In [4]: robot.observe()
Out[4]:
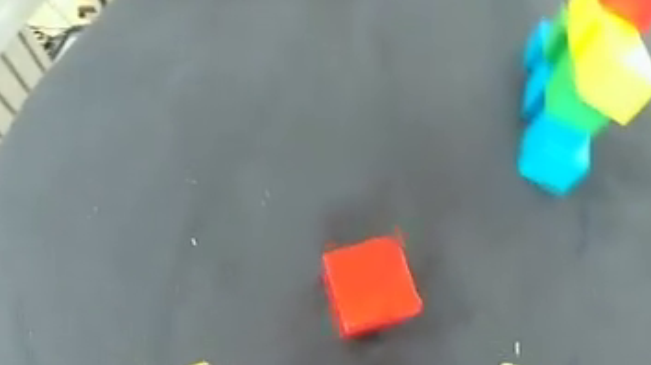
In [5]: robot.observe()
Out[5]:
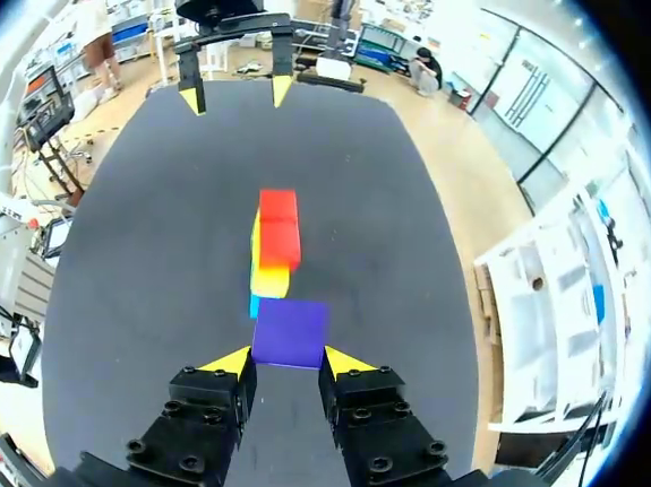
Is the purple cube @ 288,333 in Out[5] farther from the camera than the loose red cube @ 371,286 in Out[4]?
No.
